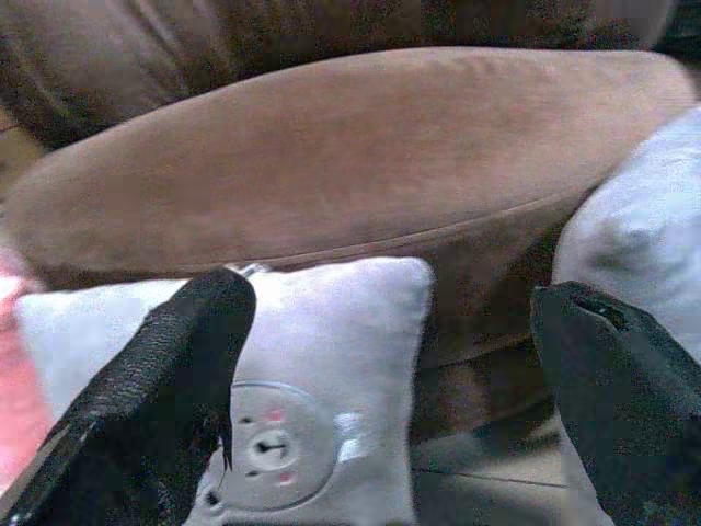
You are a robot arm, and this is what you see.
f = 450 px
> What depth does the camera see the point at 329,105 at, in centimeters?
39.9cm
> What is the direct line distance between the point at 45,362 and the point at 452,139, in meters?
0.328m
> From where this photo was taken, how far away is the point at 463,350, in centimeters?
41.6cm
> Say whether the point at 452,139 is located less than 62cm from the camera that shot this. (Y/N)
Y
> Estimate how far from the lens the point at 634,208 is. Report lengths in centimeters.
27.4cm
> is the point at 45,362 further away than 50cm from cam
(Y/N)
N
